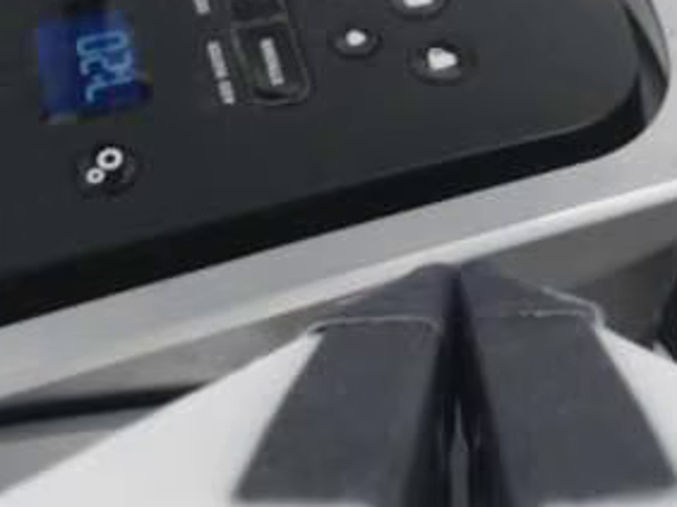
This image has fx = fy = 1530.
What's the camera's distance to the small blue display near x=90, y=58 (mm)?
264 mm
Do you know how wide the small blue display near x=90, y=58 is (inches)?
0.7 in
